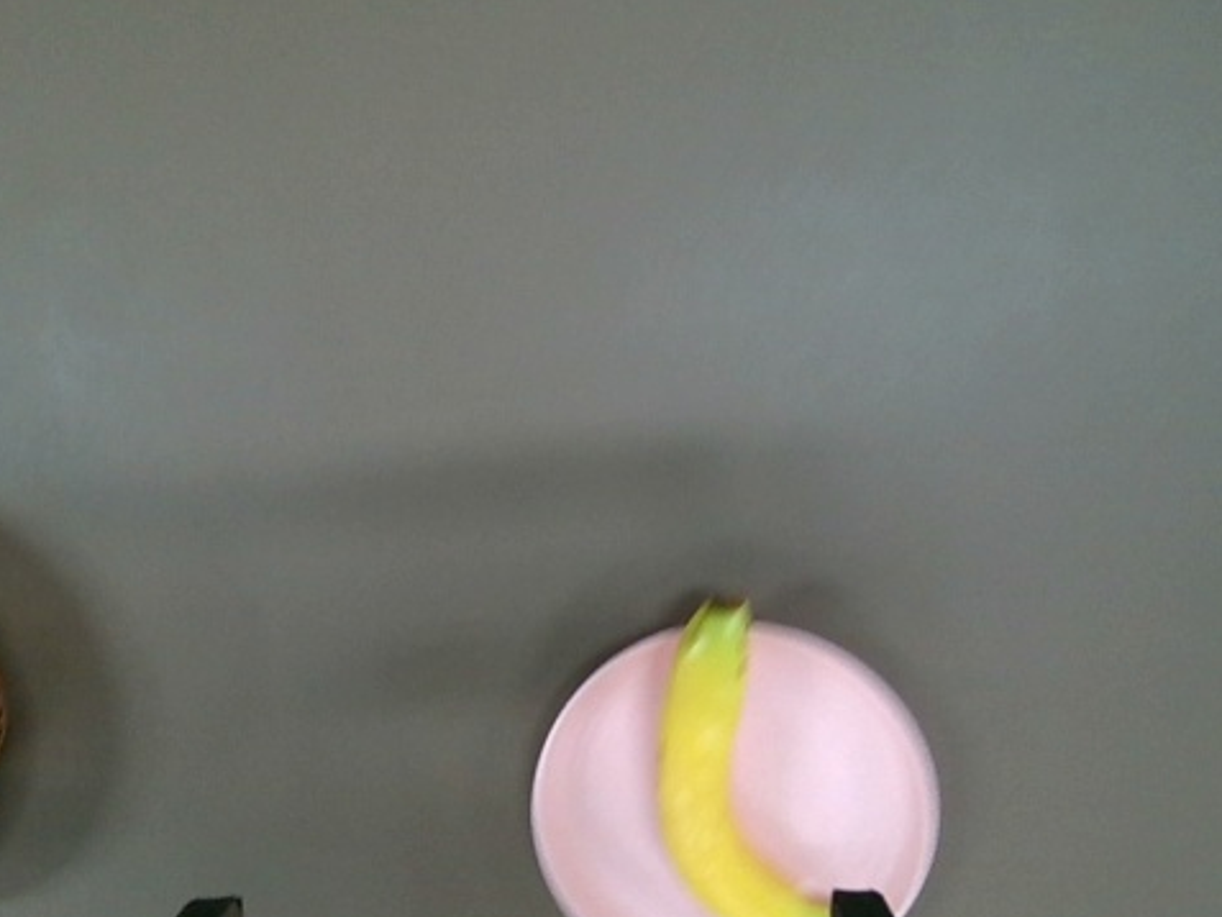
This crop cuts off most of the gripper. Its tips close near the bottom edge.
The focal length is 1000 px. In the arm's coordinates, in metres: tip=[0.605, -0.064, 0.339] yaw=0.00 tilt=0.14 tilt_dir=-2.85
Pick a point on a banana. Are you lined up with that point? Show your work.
Banana: pixel (708, 777)
Going straight down, the gripper lands at: (669, 560)
Gap right in the picture ≈ 0.020 m
Gap up in the picture ≈ -0.102 m
Picture right, in the arm's axes = (cos(yaw), sin(yaw)) = (cos(0.00), sin(0.00)) = (1.000, 0.000)
Picture up, in the arm's axes = (-sin(yaw), cos(yaw)) = (0.000, 1.000)
Move = gap right × picture right + gap up × picture up = 0.020 × (1.000, 0.000) + (-0.102) × (0.000, 1.000) = (0.020, -0.102) m
Target = tip + move = (0.605, -0.064) + (0.020, -0.102) = (0.625, -0.166) m
Length of the move = √(0.020² + (-0.102)²) = 0.104 m
Lined up (within 0.02 m)? 0.104 ≥ 0.02, so no
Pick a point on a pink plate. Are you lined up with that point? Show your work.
Pink plate: pixel (854, 756)
Going straight down, the gripper lands at: (669, 560)
Gap right in the picture ≈ 0.093 m
Gap up in the picture ≈ -0.099 m
Picture right, in the arm's axes = (cos(yaw), sin(yaw)) = (cos(0.00), sin(0.00)) = (1.000, 0.000)
Picture up, in the arm's axes = (-sin(yaw), cos(yaw)) = (0.000, 1.000)
Move = gap right × picture right + gap up × picture up = 0.093 × (1.000, 0.000) + (-0.099) × (0.000, 1.000) = (0.093, -0.099) m
Target = tip + move = (0.605, -0.064) + (0.093, -0.099) = (0.698, -0.163) m
Length of the move = √(0.093² + (-0.099)²) = 0.136 m
Lined up (within 0.02 m)? 0.136 ≥ 0.02, so no
